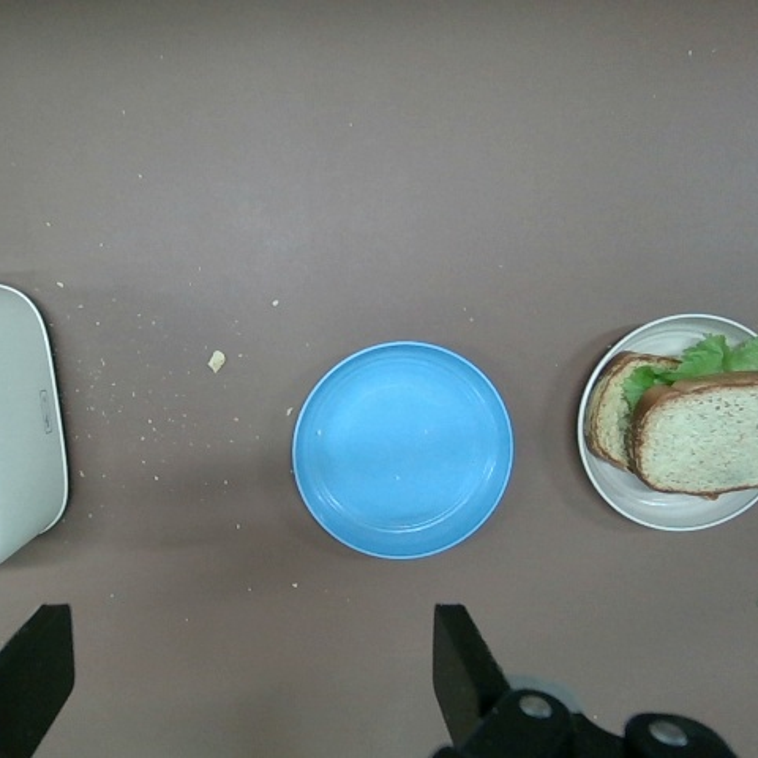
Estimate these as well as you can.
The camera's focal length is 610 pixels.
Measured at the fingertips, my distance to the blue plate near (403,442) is 41.5 cm.
